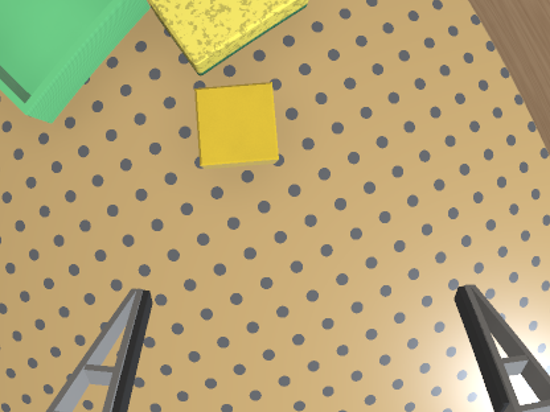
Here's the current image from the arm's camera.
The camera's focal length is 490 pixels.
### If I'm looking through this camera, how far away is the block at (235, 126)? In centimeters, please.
around 28.3 centimeters

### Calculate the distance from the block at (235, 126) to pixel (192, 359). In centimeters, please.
around 17.0 centimeters

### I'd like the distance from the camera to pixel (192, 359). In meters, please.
around 0.333 meters

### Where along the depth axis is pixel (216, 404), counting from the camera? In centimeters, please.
around 33.5 centimeters

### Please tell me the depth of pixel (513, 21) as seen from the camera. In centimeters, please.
around 70.7 centimeters

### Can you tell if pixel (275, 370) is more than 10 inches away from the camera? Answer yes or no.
yes

